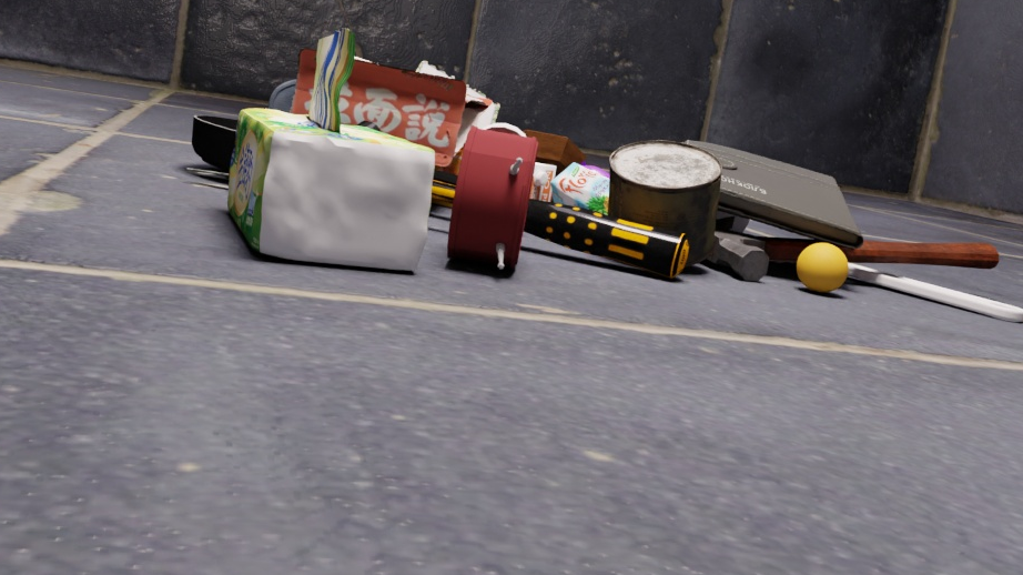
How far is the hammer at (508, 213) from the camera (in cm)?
81.0
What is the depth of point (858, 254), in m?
0.904
